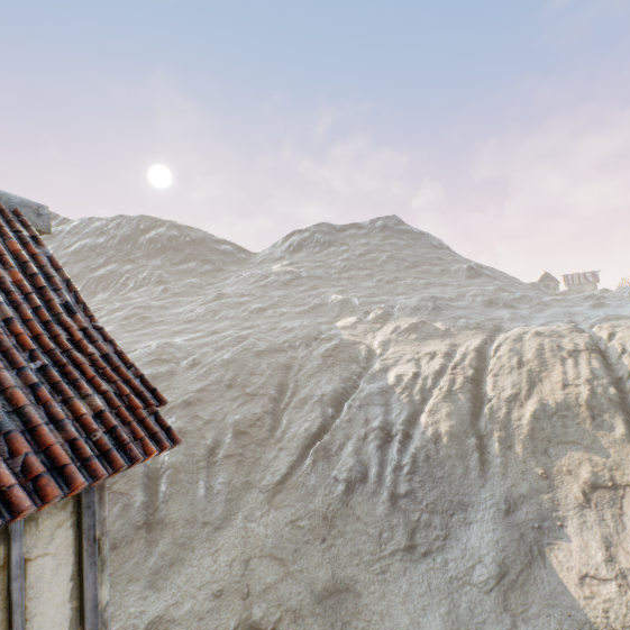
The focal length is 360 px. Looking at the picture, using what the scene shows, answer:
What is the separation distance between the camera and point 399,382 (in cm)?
3169

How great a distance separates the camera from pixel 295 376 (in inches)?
1408

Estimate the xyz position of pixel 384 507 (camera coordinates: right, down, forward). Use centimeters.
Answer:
(399, 1097, 1972)

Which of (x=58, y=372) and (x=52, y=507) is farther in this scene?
(x=58, y=372)

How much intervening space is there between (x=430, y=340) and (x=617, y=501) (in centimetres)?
2447

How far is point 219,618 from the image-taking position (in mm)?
15014

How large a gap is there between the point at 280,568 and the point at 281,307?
4639cm

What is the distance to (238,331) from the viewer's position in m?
49.3

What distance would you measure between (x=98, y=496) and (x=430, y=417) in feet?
82.8

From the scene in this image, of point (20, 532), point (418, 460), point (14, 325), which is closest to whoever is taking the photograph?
point (20, 532)

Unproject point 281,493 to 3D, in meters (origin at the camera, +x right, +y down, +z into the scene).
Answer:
(-2.03, 11.11, 21.80)

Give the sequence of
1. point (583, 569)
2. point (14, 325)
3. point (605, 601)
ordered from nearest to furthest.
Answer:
point (14, 325) → point (605, 601) → point (583, 569)

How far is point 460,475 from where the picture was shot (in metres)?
20.9

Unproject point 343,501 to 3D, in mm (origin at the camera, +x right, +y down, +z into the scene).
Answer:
(1682, 10974, 20442)

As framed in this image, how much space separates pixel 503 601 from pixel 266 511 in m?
12.5

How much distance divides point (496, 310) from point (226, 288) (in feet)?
176

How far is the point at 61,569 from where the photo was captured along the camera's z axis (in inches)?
119

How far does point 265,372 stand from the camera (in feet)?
118

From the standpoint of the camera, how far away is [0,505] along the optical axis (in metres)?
2.33

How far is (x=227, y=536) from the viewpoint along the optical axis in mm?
19251

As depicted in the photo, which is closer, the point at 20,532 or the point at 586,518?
the point at 20,532

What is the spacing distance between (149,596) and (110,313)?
57.0 m

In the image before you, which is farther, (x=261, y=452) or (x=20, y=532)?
(x=261, y=452)
